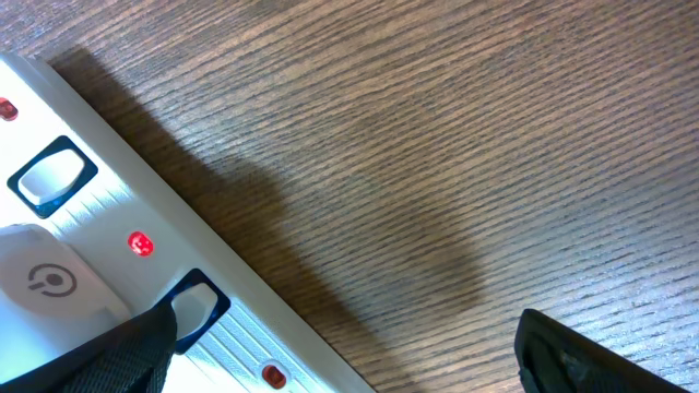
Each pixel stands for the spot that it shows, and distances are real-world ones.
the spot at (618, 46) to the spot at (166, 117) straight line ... 136 mm
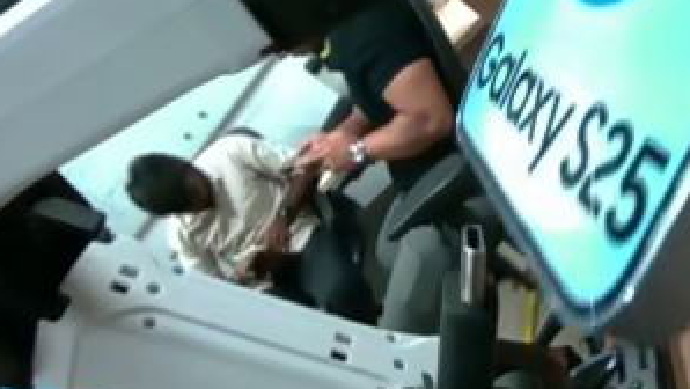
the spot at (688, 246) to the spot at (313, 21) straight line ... 194 mm
